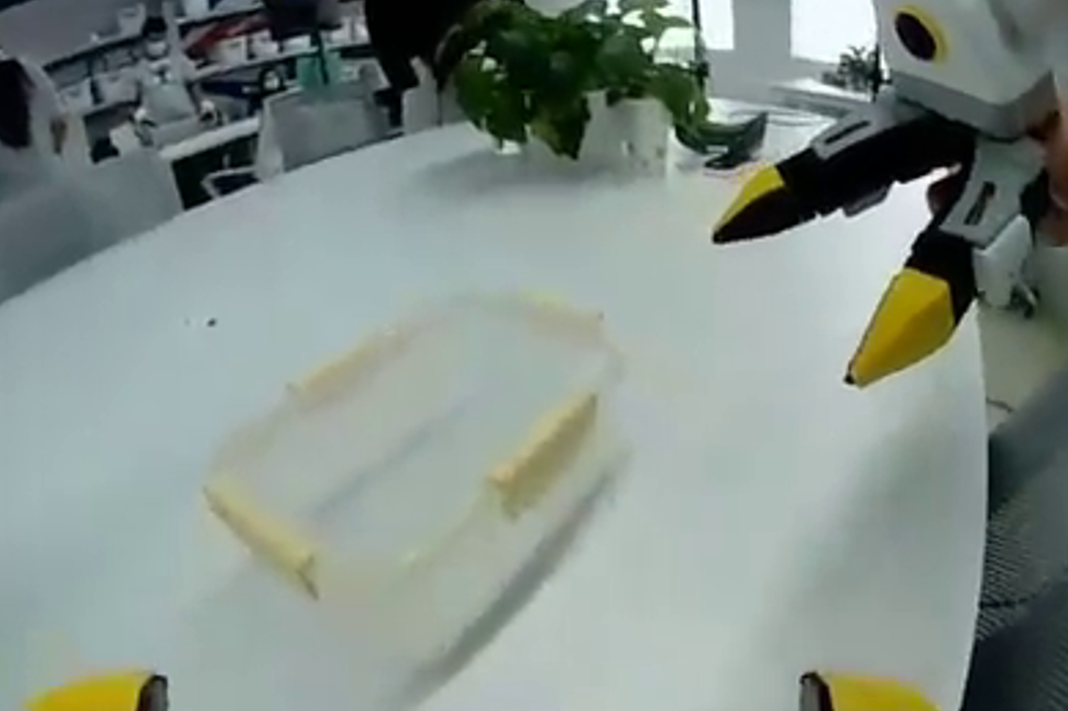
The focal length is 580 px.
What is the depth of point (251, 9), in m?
3.82
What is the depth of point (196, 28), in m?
3.65
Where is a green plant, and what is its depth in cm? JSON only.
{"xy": [528, 78], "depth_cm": 69.7}
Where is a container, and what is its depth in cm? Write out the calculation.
Position in the image: (418, 476)
Opposite edges: (346, 355), (553, 563)
Apparent span = sqrt((553 - 346)^2 + (563 - 355)^2) = 293 px
Real span: about 13.7 cm
Depth = focal length * real span / apparent span = 580 * 13.7 / 293 = 27.1 cm
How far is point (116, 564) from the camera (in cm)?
25.3
